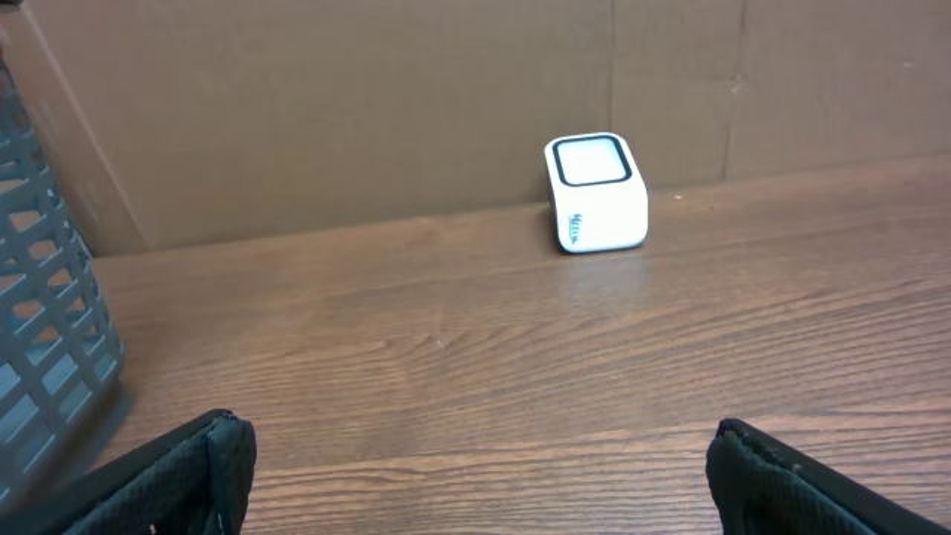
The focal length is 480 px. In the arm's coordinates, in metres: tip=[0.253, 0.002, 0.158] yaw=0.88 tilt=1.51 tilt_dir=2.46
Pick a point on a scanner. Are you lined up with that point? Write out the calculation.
Scanner: pixel (595, 190)
Where the gripper would land, going straight down: below the image
Offset right in the image ≈ 0.104 m
Offset up in the image ≈ 0.382 m
Image right, in the arm's axes = (cos(yaw), sin(yaw)) = (cos(0.88), sin(0.88)) = (0.637, 0.771)
Image up, in the arm's axes = (-sin(yaw), cos(yaw)) = (-0.771, 0.637)
Move = offset right · image right + offset up · image up = 0.104 · (0.637, 0.771) + 0.382 · (-0.771, 0.637) = (-0.228, 0.324) m
New position = tip + move = (0.253, 0.002) + (-0.228, 0.324) = (0.025, 0.326) m
Distance to move = √((-0.228)² + 0.324²) = 0.396 m
Lined up (within 0.02 m)? 0.396 ≥ 0.02, so no
